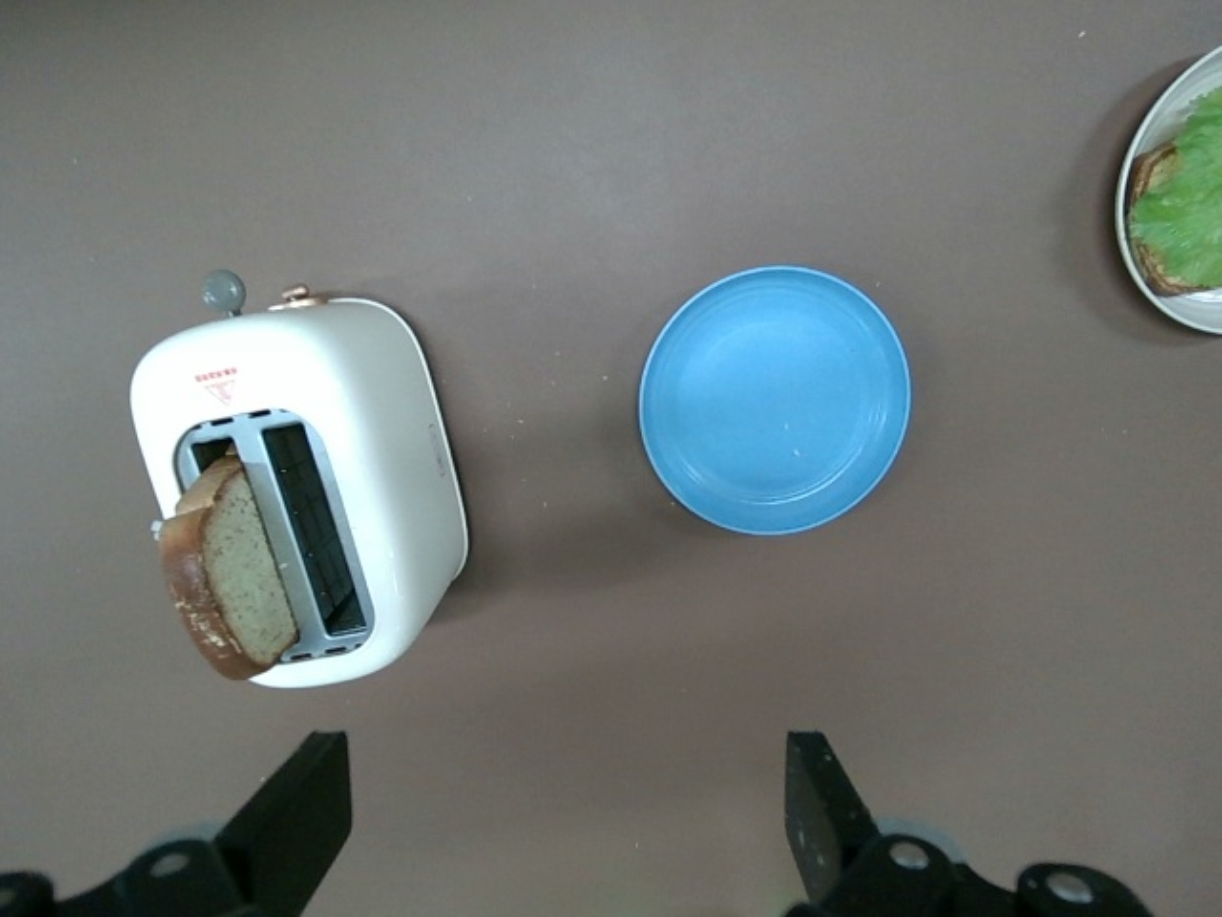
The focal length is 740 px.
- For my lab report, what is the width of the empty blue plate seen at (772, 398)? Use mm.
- The width across the empty blue plate seen at (772, 398) works out to 199 mm.
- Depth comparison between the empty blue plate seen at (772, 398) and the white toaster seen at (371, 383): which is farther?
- Between the empty blue plate seen at (772, 398) and the white toaster seen at (371, 383), the more distant from the lens is the empty blue plate.
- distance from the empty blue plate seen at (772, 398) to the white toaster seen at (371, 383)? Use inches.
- The direct distance between the empty blue plate seen at (772, 398) and the white toaster seen at (371, 383) works out to 11.3 in.
